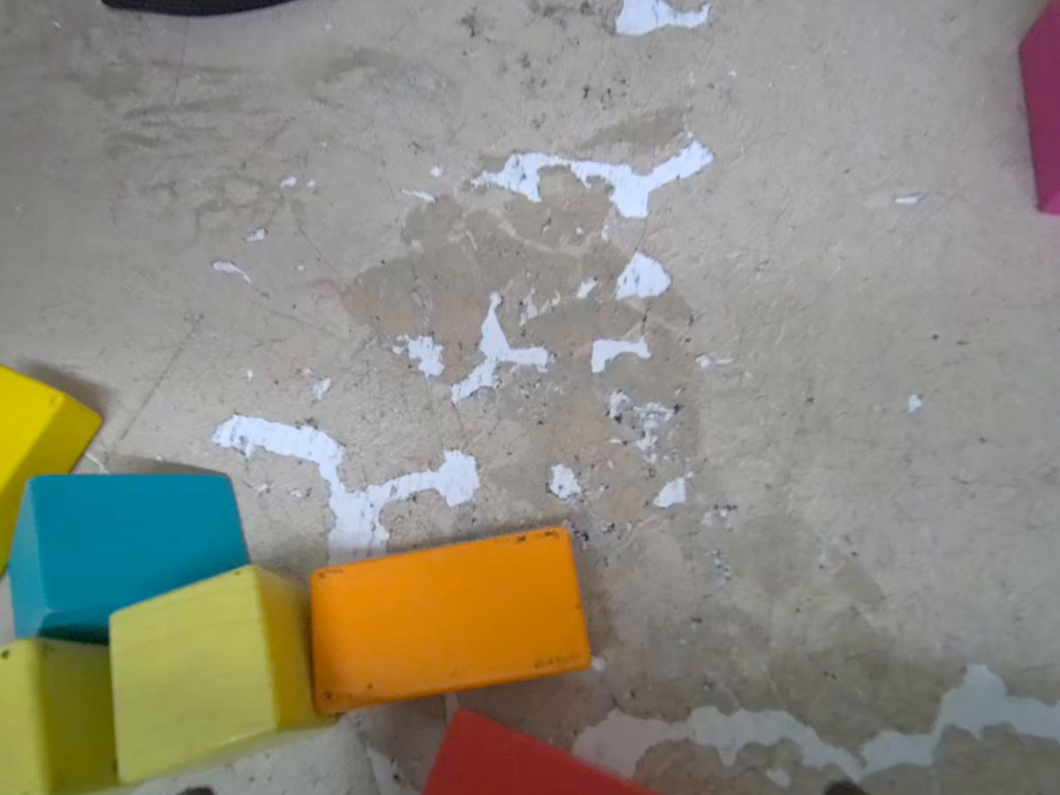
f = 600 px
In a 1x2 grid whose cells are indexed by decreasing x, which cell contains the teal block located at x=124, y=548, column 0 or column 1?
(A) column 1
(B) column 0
A
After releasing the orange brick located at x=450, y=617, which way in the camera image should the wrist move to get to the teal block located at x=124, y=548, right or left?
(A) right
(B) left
B
